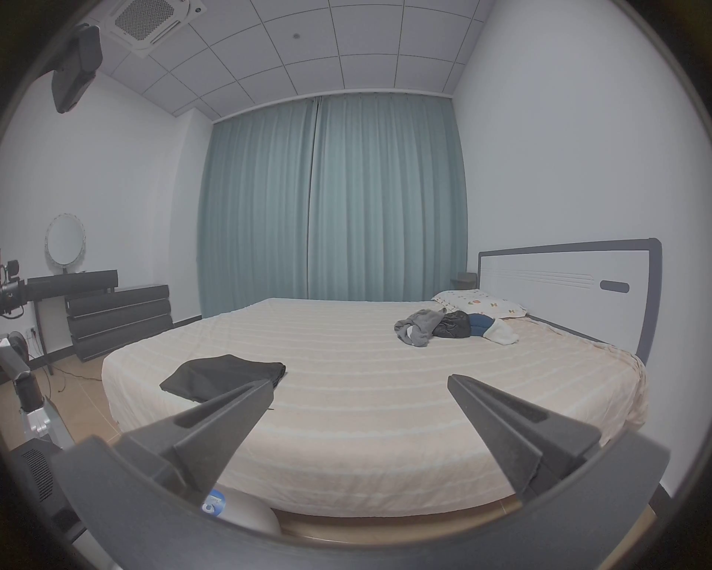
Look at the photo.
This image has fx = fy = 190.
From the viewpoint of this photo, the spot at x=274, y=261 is 79.5 inches away.
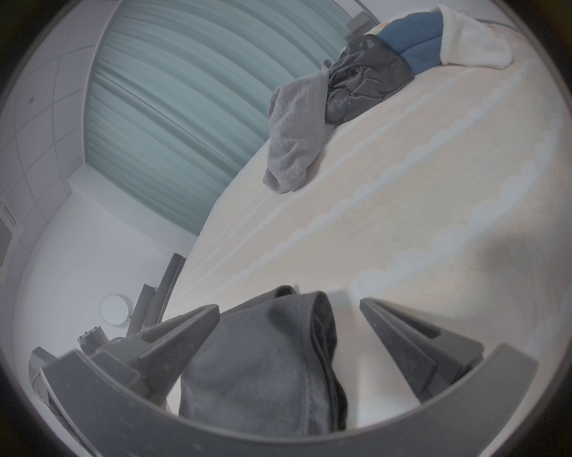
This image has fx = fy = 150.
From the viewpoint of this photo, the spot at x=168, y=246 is 81.9 inches away.
